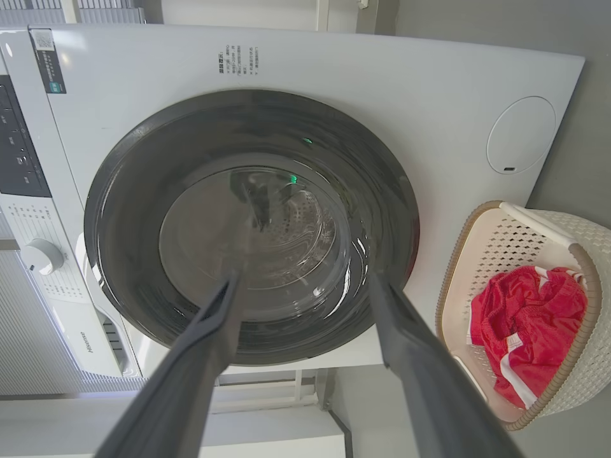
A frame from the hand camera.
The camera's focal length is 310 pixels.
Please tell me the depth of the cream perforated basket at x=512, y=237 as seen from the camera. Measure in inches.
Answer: 18.6 inches
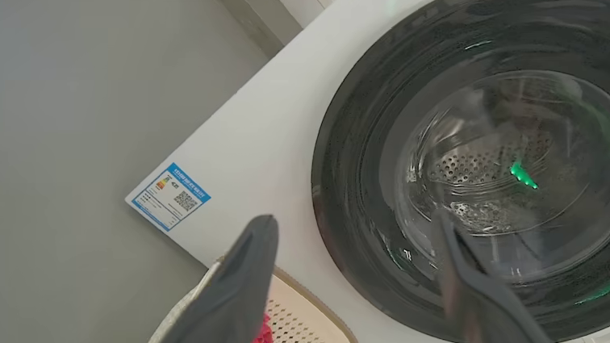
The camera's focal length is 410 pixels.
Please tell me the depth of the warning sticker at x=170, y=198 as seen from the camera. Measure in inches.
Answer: 21.5 inches
